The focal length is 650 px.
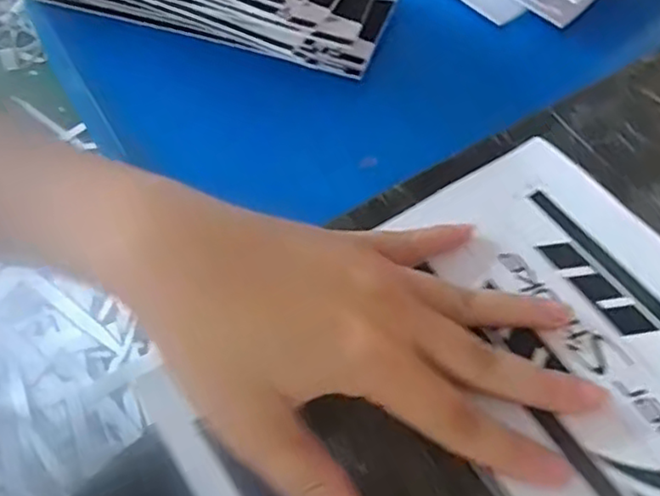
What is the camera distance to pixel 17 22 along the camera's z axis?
1955 millimetres

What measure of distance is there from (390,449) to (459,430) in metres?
0.027

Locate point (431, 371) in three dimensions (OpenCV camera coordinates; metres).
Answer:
(0.037, 0.043, 0.240)

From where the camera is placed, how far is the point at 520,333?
0.279 meters

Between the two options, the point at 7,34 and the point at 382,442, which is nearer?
the point at 382,442

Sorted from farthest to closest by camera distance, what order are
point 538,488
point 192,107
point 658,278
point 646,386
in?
1. point 192,107
2. point 658,278
3. point 646,386
4. point 538,488

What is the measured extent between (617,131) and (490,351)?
0.536 ft

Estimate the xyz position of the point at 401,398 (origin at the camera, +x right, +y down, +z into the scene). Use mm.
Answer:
(26, 52, 238)

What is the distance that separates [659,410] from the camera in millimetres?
264

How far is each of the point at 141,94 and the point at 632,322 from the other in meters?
0.383

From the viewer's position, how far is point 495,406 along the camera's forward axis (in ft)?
0.808

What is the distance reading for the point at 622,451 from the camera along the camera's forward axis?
0.832 feet

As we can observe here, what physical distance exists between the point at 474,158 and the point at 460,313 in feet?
0.314

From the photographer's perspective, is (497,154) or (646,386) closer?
(646,386)

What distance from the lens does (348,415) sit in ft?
0.831

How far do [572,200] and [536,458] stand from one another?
0.433 ft

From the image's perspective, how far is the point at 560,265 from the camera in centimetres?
29.9

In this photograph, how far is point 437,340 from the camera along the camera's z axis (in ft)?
0.798

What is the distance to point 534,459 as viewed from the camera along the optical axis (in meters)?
0.244

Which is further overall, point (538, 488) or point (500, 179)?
point (500, 179)

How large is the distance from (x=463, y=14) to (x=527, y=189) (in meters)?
0.163

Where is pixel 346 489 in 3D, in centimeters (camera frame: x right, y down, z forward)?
(0.6, 7.8, 22.7)

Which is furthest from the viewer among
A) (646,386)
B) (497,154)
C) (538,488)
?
(497,154)
